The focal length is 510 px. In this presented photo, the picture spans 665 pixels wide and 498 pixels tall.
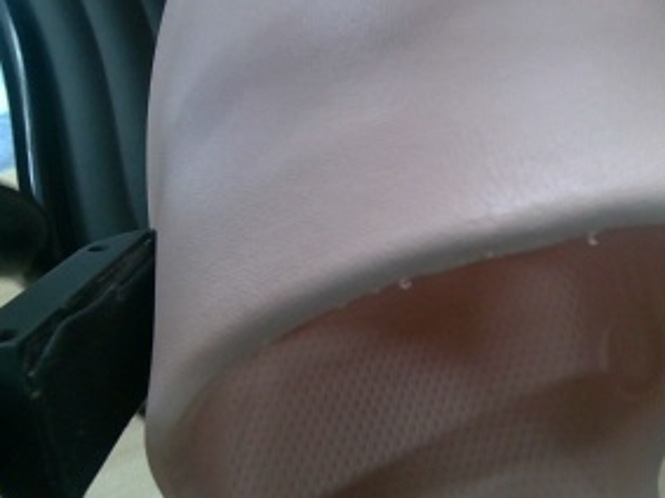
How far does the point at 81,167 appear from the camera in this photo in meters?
0.167

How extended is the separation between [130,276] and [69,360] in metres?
0.016

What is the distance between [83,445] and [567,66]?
0.078 meters

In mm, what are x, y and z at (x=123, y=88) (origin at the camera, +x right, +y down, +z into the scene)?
(-67, -52, 170)

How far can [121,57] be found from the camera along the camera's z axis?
172mm

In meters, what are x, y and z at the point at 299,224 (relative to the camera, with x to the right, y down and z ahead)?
(-0.003, -0.003, 0.056)

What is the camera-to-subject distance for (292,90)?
6.5 cm

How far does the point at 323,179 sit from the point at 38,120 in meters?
0.146

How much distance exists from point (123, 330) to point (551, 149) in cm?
6.5

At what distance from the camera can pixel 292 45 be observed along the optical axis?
0.067 m

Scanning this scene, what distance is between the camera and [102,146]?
168mm

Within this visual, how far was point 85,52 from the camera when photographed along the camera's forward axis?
170mm

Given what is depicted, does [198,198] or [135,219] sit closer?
[198,198]

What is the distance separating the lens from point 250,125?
2.63 inches

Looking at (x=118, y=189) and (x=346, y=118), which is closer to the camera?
(x=346, y=118)

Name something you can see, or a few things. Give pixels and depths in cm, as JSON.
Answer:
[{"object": "pink strap", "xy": [457, 156], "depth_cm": 5.2}]

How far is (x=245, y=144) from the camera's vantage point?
66 mm

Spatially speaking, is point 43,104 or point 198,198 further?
point 43,104
